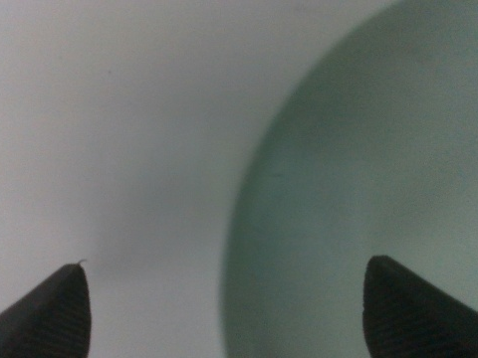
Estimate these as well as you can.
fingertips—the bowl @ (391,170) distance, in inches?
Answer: 2.9 inches
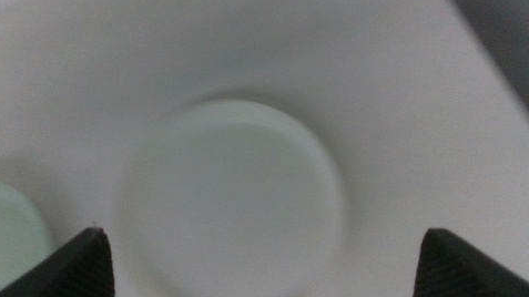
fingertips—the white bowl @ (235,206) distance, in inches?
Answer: 11.4 inches
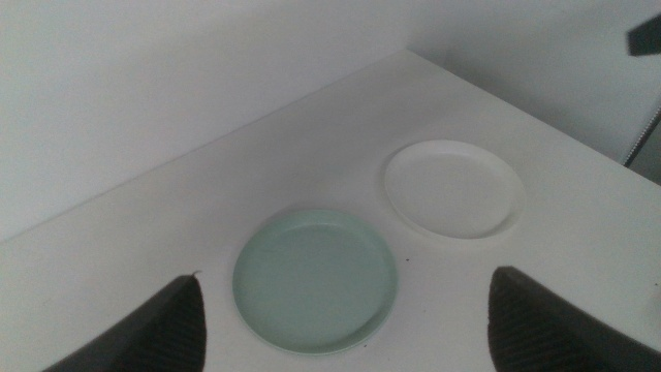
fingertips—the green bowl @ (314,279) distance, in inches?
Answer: 17.1 inches
